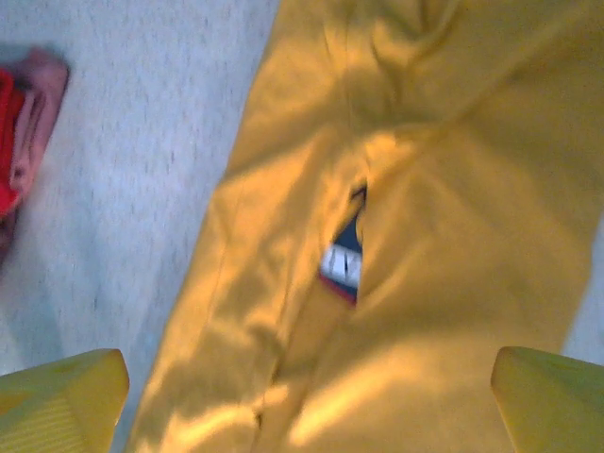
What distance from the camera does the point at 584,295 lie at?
0.217m

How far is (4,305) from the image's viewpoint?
0.345 meters

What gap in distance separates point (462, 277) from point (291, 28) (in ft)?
0.715

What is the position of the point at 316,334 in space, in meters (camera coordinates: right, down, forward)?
(0.009, 0.073, 0.259)

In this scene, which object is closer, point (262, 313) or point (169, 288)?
point (262, 313)

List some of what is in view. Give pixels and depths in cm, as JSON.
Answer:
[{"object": "yellow tee", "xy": [434, 189], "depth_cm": 24.7}, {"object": "dark logo", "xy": [344, 260], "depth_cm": 25.8}, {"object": "table", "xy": [142, 142], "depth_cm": 31.9}, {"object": "red tee", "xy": [5, 123], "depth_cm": 31.9}]

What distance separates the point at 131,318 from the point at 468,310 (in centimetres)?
25.7

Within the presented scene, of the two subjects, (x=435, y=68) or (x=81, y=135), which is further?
(x=81, y=135)

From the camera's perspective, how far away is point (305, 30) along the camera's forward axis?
272 mm

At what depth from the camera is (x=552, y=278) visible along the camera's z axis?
222 millimetres

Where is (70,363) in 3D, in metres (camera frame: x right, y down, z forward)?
(-0.053, 0.030, 0.083)

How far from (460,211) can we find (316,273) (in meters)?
0.105

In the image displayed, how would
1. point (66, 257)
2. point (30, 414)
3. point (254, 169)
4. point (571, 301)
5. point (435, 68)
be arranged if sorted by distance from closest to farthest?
1. point (30, 414)
2. point (571, 301)
3. point (435, 68)
4. point (254, 169)
5. point (66, 257)

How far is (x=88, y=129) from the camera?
0.338m

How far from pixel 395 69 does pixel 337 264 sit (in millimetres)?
139

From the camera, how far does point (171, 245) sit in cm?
30.0

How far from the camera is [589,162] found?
0.733 ft

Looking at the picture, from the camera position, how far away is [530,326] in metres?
0.223
